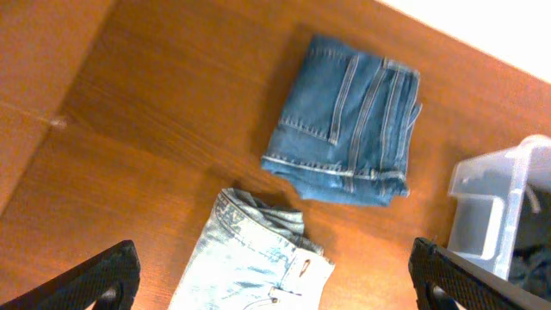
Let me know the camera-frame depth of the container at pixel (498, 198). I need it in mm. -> It's about 389mm away.
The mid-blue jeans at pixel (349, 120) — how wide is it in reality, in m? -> It measures about 0.209m.
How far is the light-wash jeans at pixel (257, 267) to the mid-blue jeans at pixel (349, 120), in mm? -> About 254mm, straight-line.
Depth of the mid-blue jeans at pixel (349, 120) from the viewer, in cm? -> I'd say 42.9cm.
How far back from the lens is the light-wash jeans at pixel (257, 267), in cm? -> About 39.0cm from the camera.
